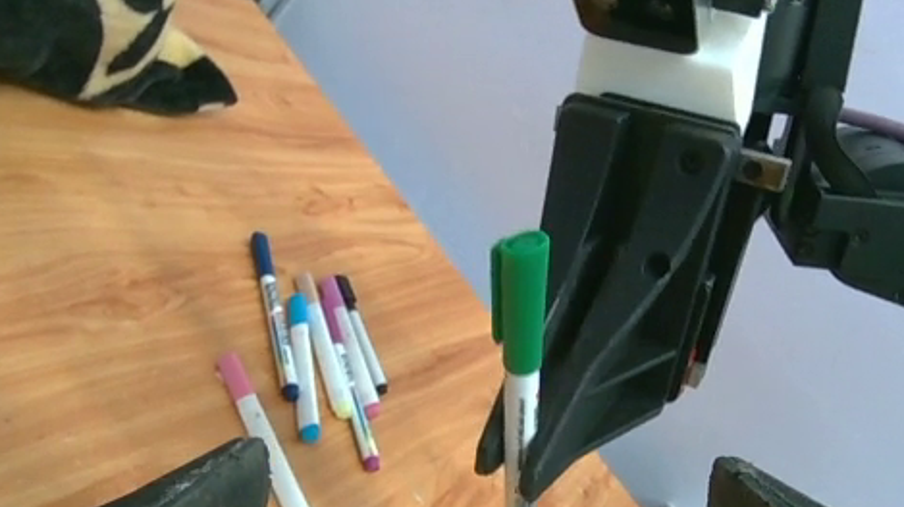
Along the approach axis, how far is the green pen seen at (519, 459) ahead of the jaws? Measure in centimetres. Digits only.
4.5
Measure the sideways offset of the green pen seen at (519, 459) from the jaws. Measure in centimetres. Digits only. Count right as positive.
+0.9
